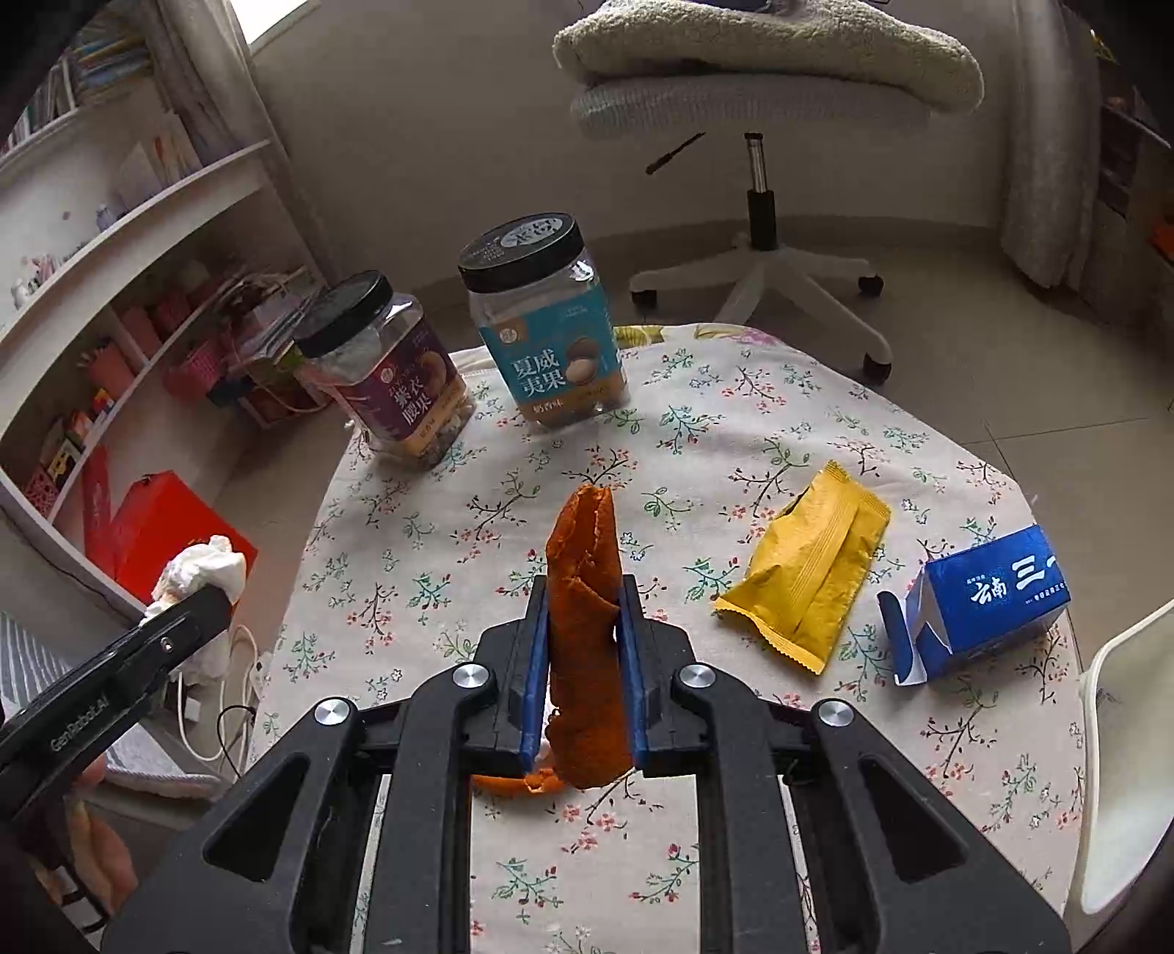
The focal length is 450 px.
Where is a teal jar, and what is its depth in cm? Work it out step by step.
Position in the image: (547, 331)
Opposite edges: (483, 341), (606, 300)
Span in pixels = √((606 − 483)² + (341 − 300)²) = 130 px
True span ≈ 9.3 cm
Distance from the camera = focal length × true span ÷ span in pixels = 450 × 9.3 ÷ 130 = 32.2 cm
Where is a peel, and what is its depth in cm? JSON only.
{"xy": [588, 632], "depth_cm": 10.5}
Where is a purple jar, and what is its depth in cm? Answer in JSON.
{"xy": [389, 382], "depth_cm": 33.1}
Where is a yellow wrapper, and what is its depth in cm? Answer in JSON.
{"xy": [808, 573], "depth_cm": 23.4}
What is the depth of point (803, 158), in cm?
84.8
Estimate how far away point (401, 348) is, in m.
0.333
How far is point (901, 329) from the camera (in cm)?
73.6
